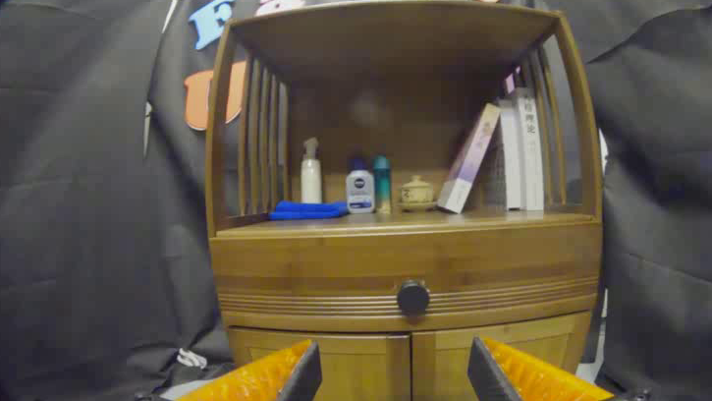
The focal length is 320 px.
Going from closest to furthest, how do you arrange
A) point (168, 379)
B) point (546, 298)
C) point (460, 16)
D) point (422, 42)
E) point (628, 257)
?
point (546, 298) → point (460, 16) → point (422, 42) → point (628, 257) → point (168, 379)

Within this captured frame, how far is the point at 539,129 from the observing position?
516 mm

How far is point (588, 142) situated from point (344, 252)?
0.374 metres

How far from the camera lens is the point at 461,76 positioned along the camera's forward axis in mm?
690

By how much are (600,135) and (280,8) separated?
53.93 inches

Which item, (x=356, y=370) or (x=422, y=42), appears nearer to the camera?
(x=356, y=370)

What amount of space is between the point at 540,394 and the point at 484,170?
0.660 m

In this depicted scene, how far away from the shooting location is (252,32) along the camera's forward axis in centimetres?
47.6

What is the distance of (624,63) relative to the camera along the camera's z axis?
0.638 m

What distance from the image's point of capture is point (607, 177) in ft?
2.789

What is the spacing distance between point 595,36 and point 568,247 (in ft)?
3.234

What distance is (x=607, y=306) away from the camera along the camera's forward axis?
749 millimetres

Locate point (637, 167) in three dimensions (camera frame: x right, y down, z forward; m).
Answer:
(0.836, -0.142, 0.689)

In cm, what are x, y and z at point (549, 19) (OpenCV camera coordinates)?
(30.3, -36.1, 38.0)

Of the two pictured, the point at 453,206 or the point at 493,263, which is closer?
the point at 493,263

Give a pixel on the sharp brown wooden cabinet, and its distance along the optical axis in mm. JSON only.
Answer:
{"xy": [406, 253], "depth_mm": 375}

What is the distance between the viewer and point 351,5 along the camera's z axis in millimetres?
421

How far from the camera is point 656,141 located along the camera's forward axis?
22.70 inches

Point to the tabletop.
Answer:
(435,219)
